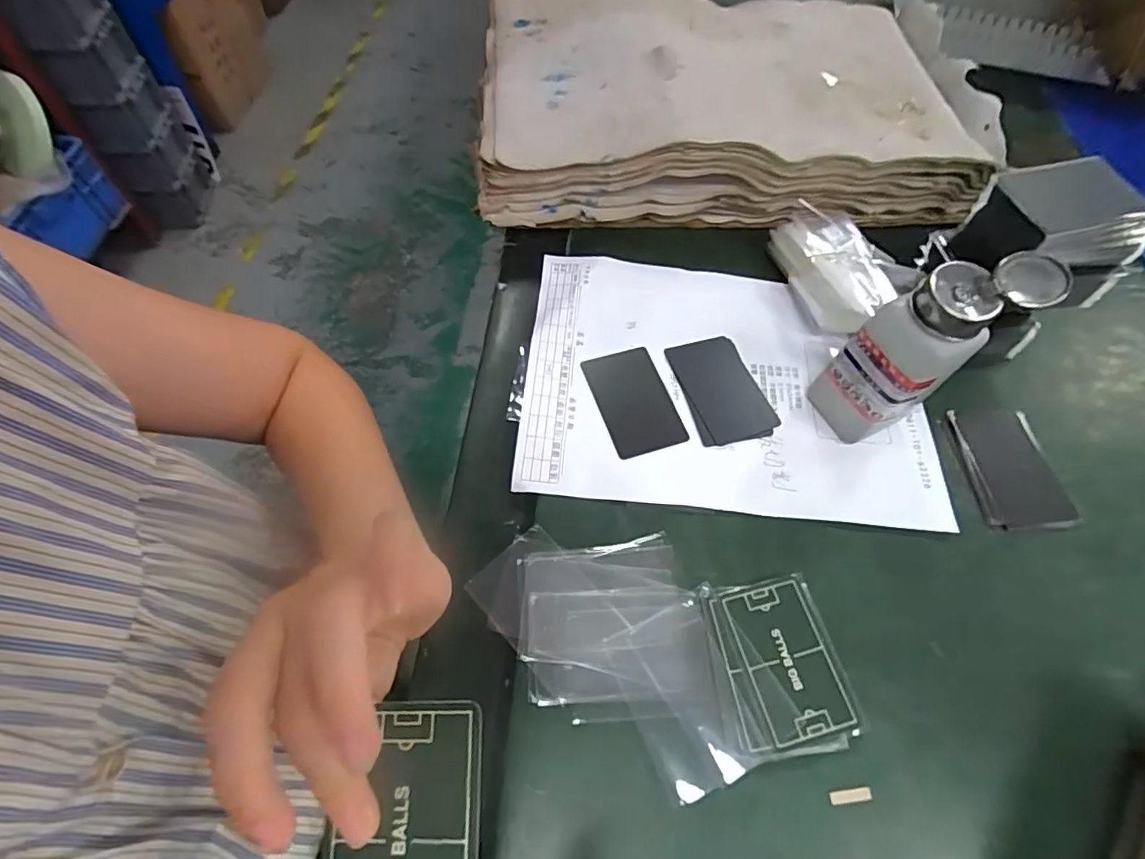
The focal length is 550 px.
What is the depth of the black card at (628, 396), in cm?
40.1
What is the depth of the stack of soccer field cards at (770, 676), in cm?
31.7
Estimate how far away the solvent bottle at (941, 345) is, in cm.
35.4
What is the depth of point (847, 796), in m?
0.290
